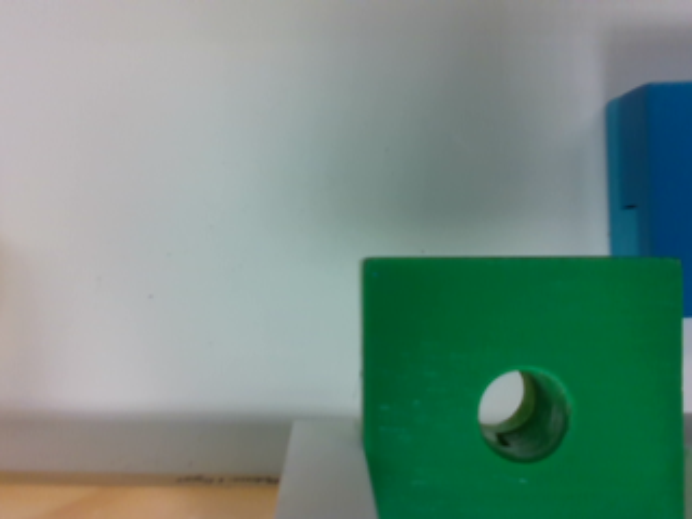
(1) Guess how far the spot at <504, 195> is from the lens. Reply in plain English.
Solution: Roughly 21.2cm.
(2) what depth is the spot at <85, 427> at
Reply in plain English.
Solution: It's about 20.9cm away.
(3) What distance is the spot at <152, 83> from the camera at? Reply in plain English.
Solution: 20.6cm, roughly.
(4) distance from camera to the spot at <331, 20>? Reply in plain English.
Solution: It's about 20.7cm away.
(5) In this picture, how far from the camera is the spot at <264, 396>? Reply in plain English.
Solution: Looks like 21.1cm.
(6) What's the depth of the spot at <489, 167> in this frame? Reply in plain English.
Solution: 21.1cm or so.
